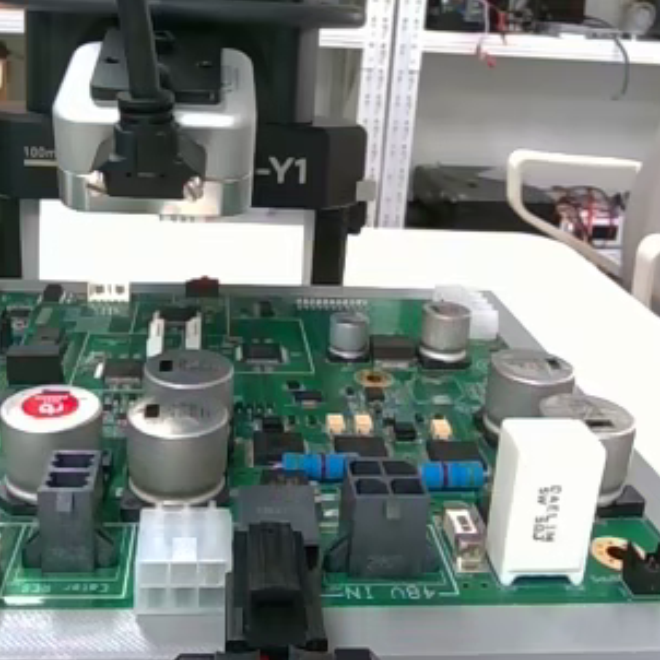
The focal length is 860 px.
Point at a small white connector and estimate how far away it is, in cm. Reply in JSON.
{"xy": [184, 560], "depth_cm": 13.5}
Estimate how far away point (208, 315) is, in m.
0.256
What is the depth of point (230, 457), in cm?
18.7
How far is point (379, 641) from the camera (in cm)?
13.6
